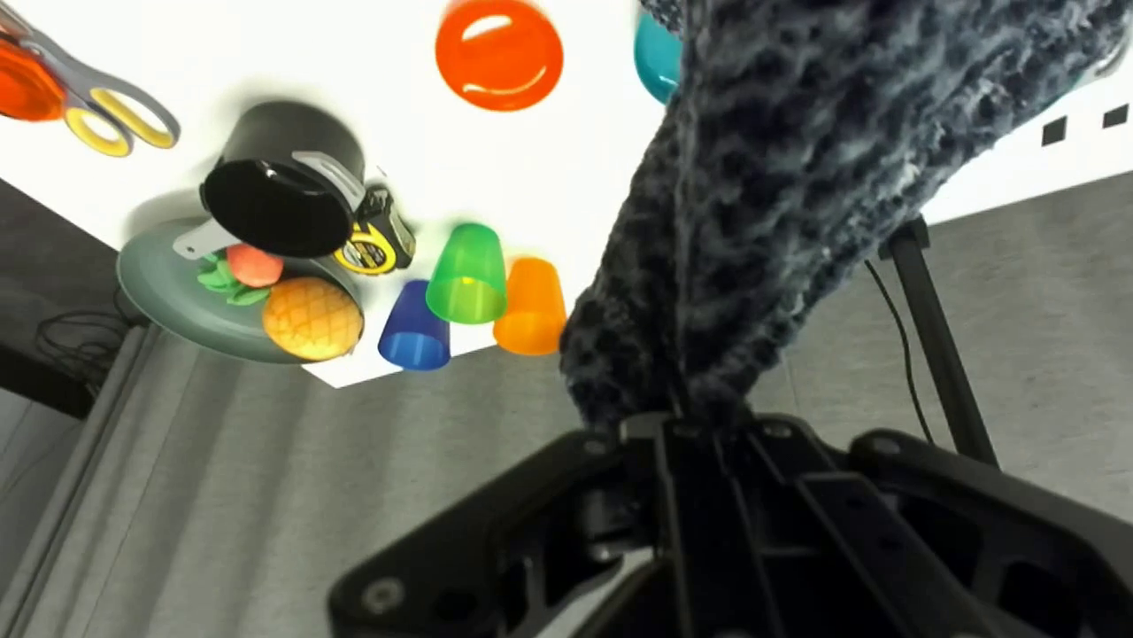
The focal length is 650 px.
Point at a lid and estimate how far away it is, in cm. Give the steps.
Location: (497, 38)
Edges: (435, 55), (562, 55)
Span in pixels = 562 − 435 = 127 px
Physical span ≈ 9.5 cm
Distance = focal length × physical span ÷ span in pixels = 650 × 9.5 ÷ 127 = 48.6 cm
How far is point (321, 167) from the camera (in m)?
0.498
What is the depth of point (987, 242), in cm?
105.0
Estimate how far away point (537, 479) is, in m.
0.111
